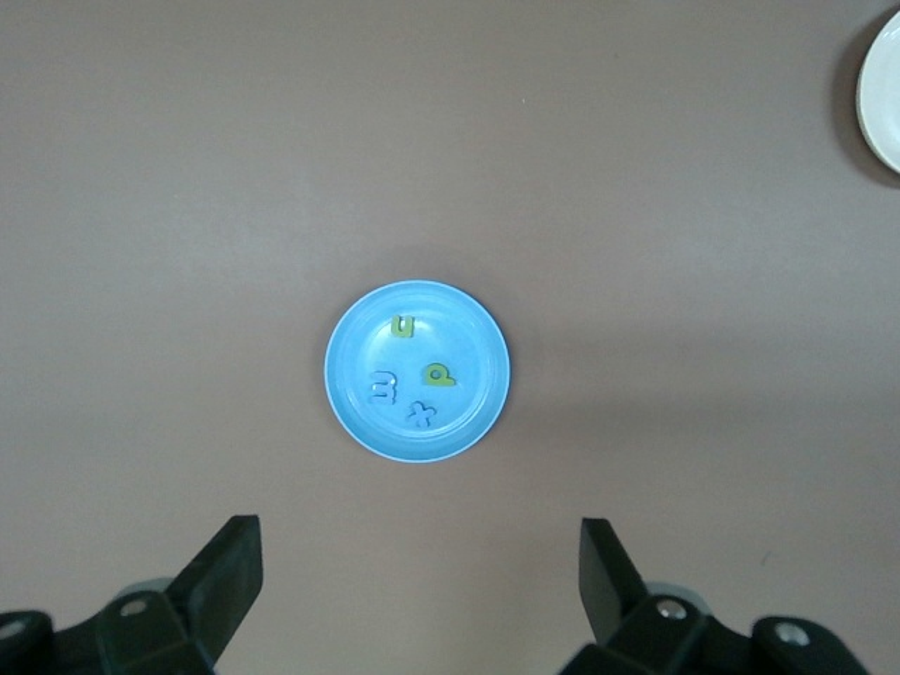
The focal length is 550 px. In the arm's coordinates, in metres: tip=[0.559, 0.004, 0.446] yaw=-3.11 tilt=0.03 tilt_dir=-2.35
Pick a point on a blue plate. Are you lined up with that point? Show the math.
Blue plate: at (471, 339)
Where the gripper would land: (437, 372)
Offset right in the picture ≈ 0.038 m
Offset up in the picture ≈ 0.036 m
Picture right, in the arm's axes = (cos(yaw), sin(yaw)) = (cos(-3.11), sin(-3.11)) = (-1.000, -0.032)
Picture up, in the arm's axes = (-sin(yaw), cos(yaw)) = (0.032, -1.000)
Move = offset right × picture right + offset up × picture up = 0.038 × (-1.000, -0.032) + 0.036 × (0.032, -1.000) = (-0.037, -0.037) m
Target = tip + move = (0.559, 0.004) + (-0.037, -0.037) = (0.522, -0.033) m
Length of the move = √((-0.037)² + (-0.037)²) = 0.052 m
Lined up (within 0.02 m)? 0.052 ≥ 0.02, so no
